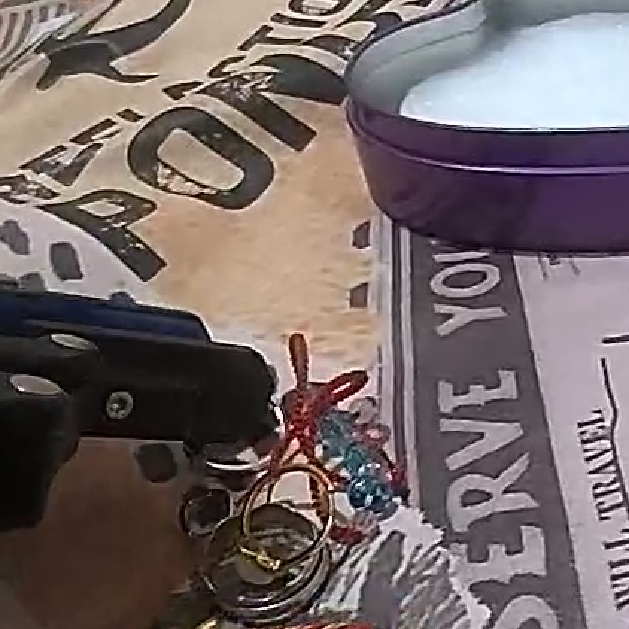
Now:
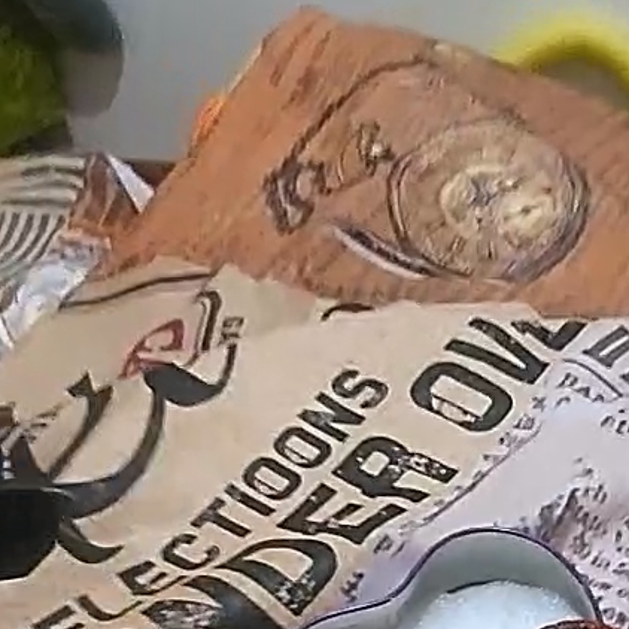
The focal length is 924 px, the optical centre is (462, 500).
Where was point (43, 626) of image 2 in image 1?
[82, 137]
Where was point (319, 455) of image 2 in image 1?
out of view
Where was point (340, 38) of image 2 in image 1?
out of view
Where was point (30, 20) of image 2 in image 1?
out of view
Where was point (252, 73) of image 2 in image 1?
out of view
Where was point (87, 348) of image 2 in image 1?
hidden
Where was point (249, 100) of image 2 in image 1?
out of view
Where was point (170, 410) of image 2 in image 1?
out of view
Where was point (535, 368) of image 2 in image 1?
out of view
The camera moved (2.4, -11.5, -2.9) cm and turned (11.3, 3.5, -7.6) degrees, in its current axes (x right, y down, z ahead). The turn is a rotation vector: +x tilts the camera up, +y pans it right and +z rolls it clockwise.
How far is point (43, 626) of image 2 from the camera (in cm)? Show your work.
Match in image 1: (82, 137)
Lens distortion: too large to triangulate
Depth ≈ 27.9 cm
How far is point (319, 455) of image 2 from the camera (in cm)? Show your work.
Match in image 1: out of view, so can't triangulate
Depth ≈ 35.5 cm
